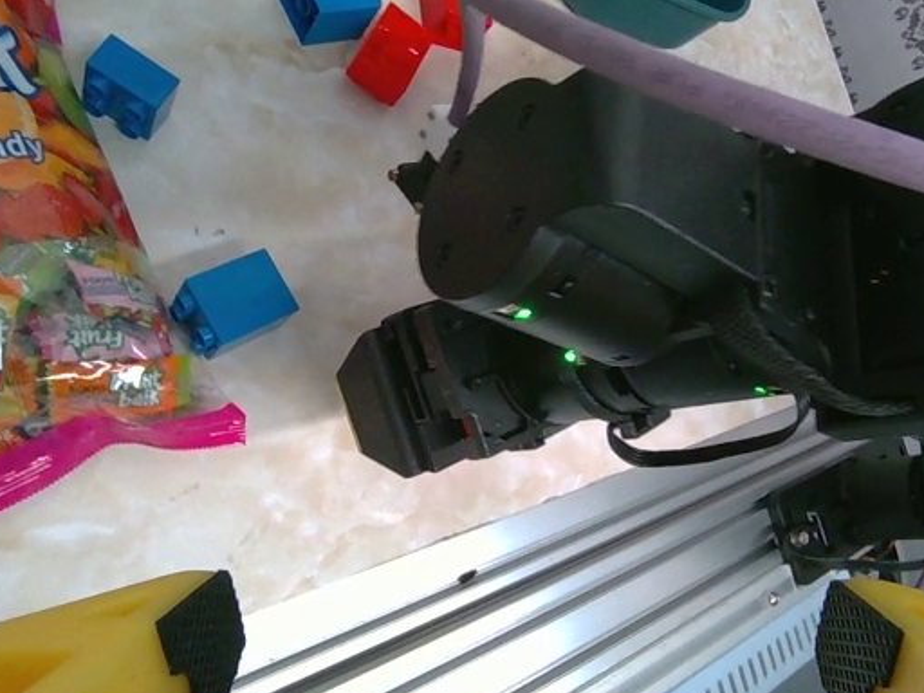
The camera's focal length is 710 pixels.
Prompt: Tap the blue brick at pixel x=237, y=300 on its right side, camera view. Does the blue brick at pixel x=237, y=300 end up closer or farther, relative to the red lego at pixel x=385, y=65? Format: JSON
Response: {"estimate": "farther"}

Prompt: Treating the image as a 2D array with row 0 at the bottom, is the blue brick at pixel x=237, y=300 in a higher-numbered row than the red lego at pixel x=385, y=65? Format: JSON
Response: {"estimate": "no"}

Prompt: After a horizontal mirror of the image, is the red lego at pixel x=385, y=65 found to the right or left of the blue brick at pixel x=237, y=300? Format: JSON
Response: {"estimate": "left"}

